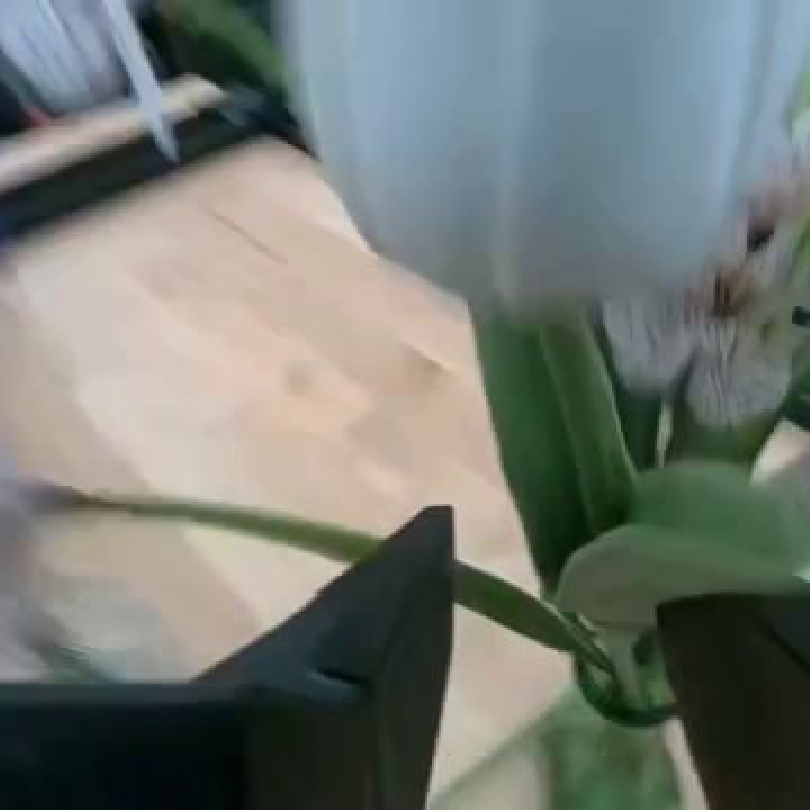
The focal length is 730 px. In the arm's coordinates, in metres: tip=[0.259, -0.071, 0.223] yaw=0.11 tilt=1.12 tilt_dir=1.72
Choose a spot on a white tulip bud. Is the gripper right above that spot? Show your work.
White tulip bud: at (532, 136)
Where the gripper would land: (560, 533)
Offset right in the image ≈ -0.001 m
Offset up in the image ≈ -0.003 m
Image right, in the arm's axes = (cos(yaw), sin(yaw)) = (cos(0.11), sin(0.11)) = (0.994, 0.110)
Image up, in the arm's axes = (-sin(yaw), cos(yaw)) = (-0.110, 0.994)
Move = offset right × image right + offset up × image up = -0.001 × (0.994, 0.110) + (-0.003) × (-0.110, 0.994) = (-0.001, -0.003) m
Target = tip + move = (0.259, -0.071) + (-0.001, -0.003) = (0.258, -0.074) m
Length of the move = √((-0.001)² + (-0.003)²) = 0.003 m
Lined up (within 0.02 m)? 0.003 < 0.02, so yes
